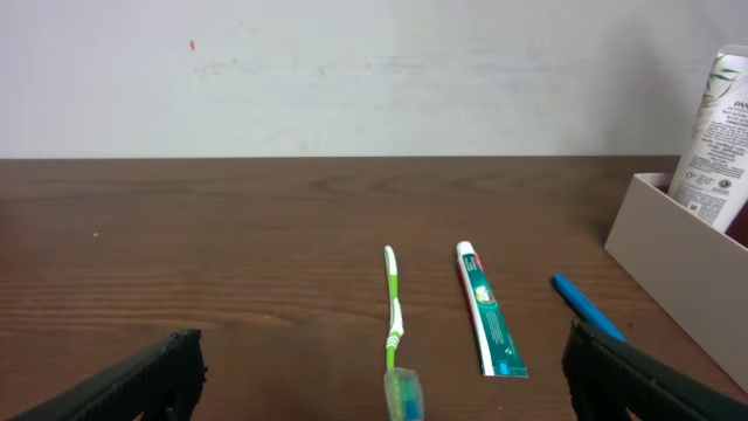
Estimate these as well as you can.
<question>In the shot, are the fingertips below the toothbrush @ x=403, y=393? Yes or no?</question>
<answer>No.</answer>
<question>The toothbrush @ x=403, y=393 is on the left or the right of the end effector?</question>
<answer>To bring the tool in line with the toothbrush @ x=403, y=393, nudge it right.</answer>
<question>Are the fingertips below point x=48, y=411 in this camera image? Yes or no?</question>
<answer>No.</answer>
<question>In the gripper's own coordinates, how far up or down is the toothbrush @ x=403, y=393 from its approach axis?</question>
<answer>The up/down offset of the toothbrush @ x=403, y=393 from the tool axis, in the gripper frame, is 14.7 cm down.</answer>
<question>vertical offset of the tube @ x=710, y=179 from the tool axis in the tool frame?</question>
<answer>The TCP, moving up or down in the gripper's own frame to center on the tube @ x=710, y=179, needs to go 4.4 cm down.</answer>
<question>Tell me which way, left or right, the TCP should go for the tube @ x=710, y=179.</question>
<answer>To center on the tube @ x=710, y=179, the arm must translate right.</answer>
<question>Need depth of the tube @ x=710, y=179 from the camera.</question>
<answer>The tube @ x=710, y=179 sits 32.0 cm from the camera.</answer>
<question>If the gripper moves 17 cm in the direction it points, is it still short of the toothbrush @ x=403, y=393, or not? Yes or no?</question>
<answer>no</answer>
